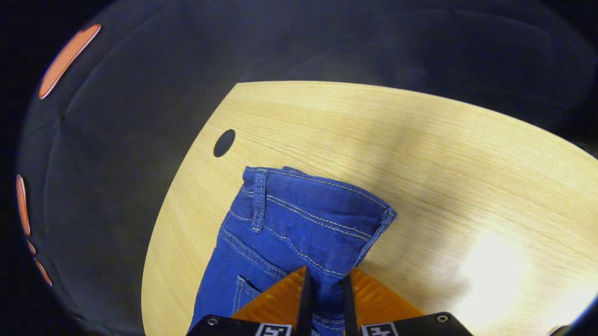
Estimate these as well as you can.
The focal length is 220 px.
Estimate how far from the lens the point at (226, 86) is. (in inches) about 16.1 in
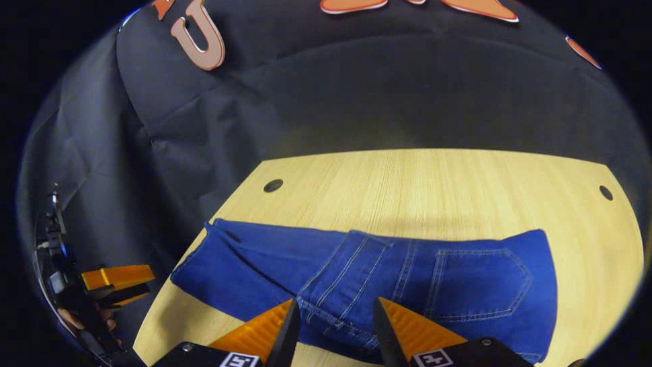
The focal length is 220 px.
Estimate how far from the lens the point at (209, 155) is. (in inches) about 26.4 in
